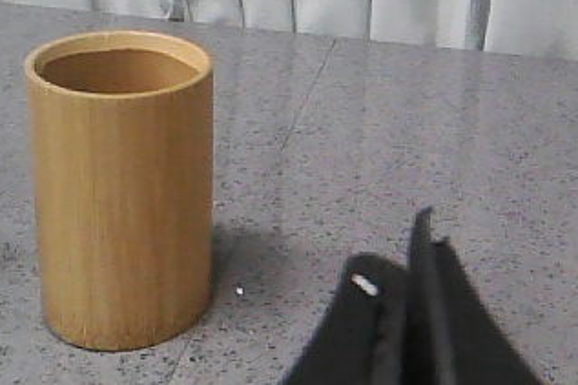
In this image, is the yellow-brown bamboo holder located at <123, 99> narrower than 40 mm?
no

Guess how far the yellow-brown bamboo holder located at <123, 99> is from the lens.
372 mm

